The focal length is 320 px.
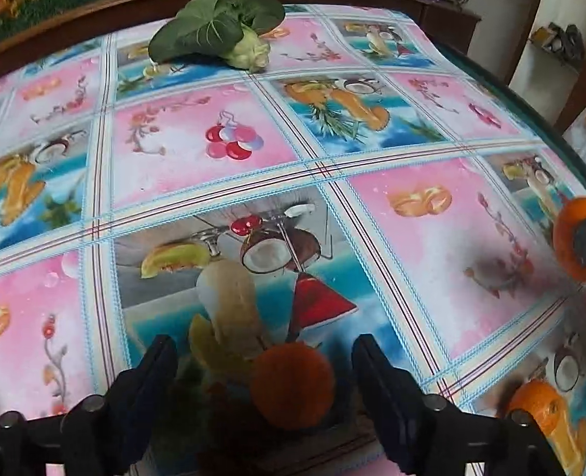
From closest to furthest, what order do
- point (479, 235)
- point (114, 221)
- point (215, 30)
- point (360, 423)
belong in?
point (360, 423)
point (114, 221)
point (479, 235)
point (215, 30)

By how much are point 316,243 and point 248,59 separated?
0.21 metres

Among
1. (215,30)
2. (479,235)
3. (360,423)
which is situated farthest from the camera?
(215,30)

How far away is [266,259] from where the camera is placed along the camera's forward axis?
0.16 m

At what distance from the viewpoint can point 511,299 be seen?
16.4cm

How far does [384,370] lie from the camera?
0.299 feet

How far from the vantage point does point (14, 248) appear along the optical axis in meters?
0.15

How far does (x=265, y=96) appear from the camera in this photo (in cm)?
26.0

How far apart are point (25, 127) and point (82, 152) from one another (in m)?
0.12

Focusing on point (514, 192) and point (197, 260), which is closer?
point (197, 260)

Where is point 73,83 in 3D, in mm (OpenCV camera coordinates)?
(-245, -183, 272)

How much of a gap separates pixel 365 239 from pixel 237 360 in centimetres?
9.5

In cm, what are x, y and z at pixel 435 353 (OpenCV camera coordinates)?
(7.2, 5.6, 14.1)

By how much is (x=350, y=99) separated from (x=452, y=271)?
0.18 m

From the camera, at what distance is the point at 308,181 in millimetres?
198

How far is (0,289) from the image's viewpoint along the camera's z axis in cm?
13.1

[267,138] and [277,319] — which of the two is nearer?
[277,319]

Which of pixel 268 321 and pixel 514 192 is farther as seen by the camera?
pixel 514 192

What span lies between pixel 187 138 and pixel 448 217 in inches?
7.48

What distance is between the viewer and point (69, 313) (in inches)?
5.19

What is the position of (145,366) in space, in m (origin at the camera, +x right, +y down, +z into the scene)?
(-0.044, 0.039, 0.084)

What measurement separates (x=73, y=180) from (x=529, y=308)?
321 mm

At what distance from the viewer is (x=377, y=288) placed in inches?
6.30
